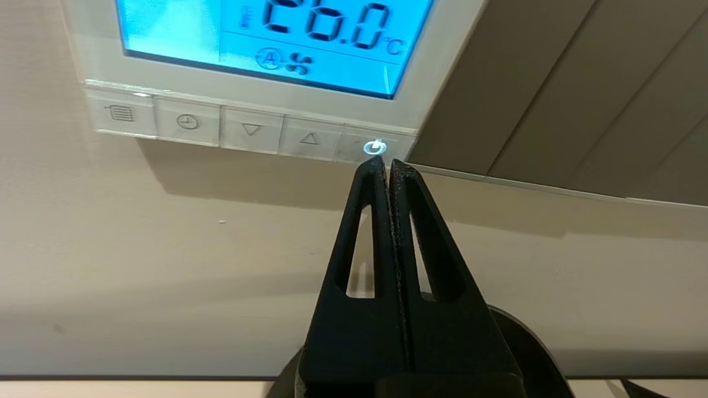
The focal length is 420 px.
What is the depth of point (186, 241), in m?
0.178
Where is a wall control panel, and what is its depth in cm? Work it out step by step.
Position in the image: (436, 63)
Endpoints: (74, 55), (458, 55)
Apparent size = 458 - 74 = 384 px
Actual size ~ 8.8 cm
Depth = focal length * actual size / apparent size = 420 * 8.8 / 384 = 9.6 cm
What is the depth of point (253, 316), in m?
0.234
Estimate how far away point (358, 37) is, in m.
0.095
